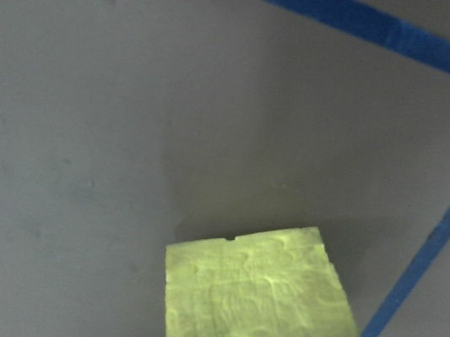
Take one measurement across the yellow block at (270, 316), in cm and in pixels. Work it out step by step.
True size ~ 6.0 cm
Endpoints: (165, 316), (353, 316)
Size in pixels = 353 - 165 = 188 px
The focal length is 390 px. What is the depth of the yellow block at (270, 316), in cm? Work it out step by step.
Depth = focal length * true size / size in pixels = 390 * 6.0 / 188 = 12.4 cm
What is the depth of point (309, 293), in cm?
13.0
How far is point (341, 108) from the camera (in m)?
0.14
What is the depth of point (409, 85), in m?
0.14
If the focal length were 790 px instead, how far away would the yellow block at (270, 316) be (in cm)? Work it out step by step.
Depth = focal length * true size / size in pixels = 790 * 6.0 / 188 = 25.2 cm
